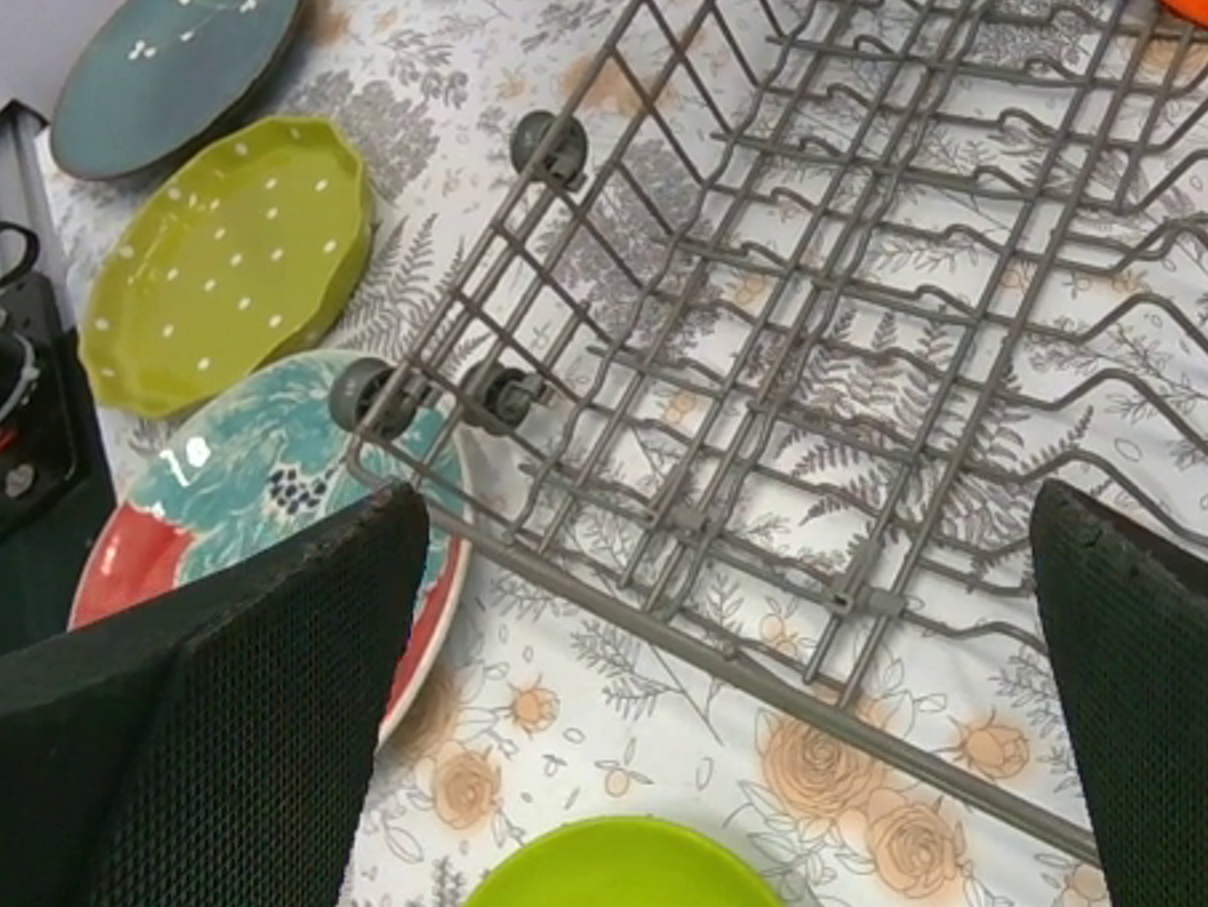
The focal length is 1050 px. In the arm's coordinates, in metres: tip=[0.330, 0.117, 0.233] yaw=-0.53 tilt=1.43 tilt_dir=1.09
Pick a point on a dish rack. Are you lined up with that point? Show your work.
Dish rack: pixel (902, 225)
Spot straight below the gripper: (988, 774)
Offset right in the image: about -0.007 m
Offset up in the image: about 0.212 m
Image right, in the arm's axes = (cos(yaw), sin(yaw)) = (cos(-0.53), sin(-0.53)) = (0.863, -0.506)
Image up, in the arm's axes = (-sin(yaw), cos(yaw)) = (0.506, 0.863)
Move = offset right * image right + offset up * image up = -0.007 * (0.863, -0.506) + 0.212 * (0.506, 0.863) = (0.101, 0.186) m
Target = tip + move = (0.330, 0.117) + (0.101, 0.186) = (0.431, 0.303) m
Distance to move = sqrt(0.101^2 + 0.186^2) = 0.212 m
Lined up (within 0.02 m)? 0.212 >= 0.02, so no
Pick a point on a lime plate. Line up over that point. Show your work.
Lime plate: pixel (630, 905)
Spot straight below the gripper: (988, 774)
Offset right in the image: about -0.120 m
Offset up in the image: about -0.034 m
Image right, in the arm's axes = (cos(yaw), sin(yaw)) = (cos(-0.53), sin(-0.53)) = (0.863, -0.506)
Image up, in the arm's axes = (-sin(yaw), cos(yaw)) = (0.506, 0.863)
Move = offset right * image right + offset up * image up = -0.120 * (0.863, -0.506) + (-0.034) * (0.506, 0.863) = (-0.121, 0.031) m
Target = tip + move = (0.330, 0.117) + (-0.121, 0.031) = (0.209, 0.148) m
Distance to move = sqrt((-0.121)^2 + 0.031^2) = 0.125 m
Lined up already (within 0.02 m)? 0.125 >= 0.02, so no
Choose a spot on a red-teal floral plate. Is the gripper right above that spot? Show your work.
Red-teal floral plate: pixel (249, 470)
Spot straight below the gripper: (988, 774)
Offset right in the image: about -0.328 m
Offset up in the image: about 0.156 m
Image right, in the arm's axes = (cos(yaw), sin(yaw)) = (cos(-0.53), sin(-0.53)) = (0.863, -0.506)
Image up, in the arm's axes = (-sin(yaw), cos(yaw)) = (0.506, 0.863)
Move = offset right * image right + offset up * image up = -0.328 * (0.863, -0.506) + 0.156 * (0.506, 0.863) = (-0.204, 0.301) m
Target = tip + move = (0.330, 0.117) + (-0.204, 0.301) = (0.126, 0.418) m
Distance to move = sqrt((-0.204)^2 + 0.301^2) = 0.364 m
Lined up (within 0.02 m)? 0.364 >= 0.02, so no
